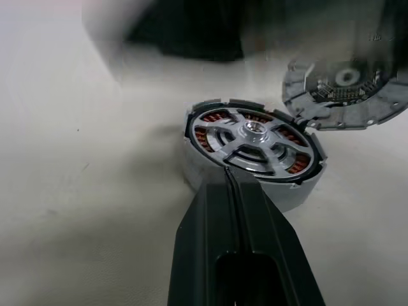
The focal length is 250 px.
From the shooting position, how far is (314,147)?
0.481 feet

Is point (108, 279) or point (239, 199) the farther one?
point (108, 279)

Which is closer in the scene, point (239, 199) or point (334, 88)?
point (239, 199)

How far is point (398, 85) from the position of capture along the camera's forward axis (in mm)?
119

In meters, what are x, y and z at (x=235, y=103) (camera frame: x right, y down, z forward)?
(0.021, -0.034, 0.166)

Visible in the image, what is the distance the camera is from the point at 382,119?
0.433 ft

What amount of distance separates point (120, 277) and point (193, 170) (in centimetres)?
6.0

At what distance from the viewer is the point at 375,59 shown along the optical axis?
0.116 m

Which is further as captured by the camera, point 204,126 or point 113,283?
point 204,126

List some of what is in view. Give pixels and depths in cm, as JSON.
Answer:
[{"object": "spoked rotor", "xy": [253, 135], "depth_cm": 14.0}, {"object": "motor housing", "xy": [252, 153], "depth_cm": 13.3}, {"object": "lid", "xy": [344, 93], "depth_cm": 13.3}]

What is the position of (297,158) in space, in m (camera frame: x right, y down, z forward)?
(0.051, 0.002, 0.137)

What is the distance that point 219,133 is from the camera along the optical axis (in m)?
0.142

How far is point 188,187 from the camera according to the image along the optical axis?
0.147 metres

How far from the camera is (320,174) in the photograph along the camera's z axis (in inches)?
5.42

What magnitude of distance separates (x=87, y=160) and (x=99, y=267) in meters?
0.070

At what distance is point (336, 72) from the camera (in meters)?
0.128

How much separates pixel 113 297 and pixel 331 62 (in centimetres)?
14.6
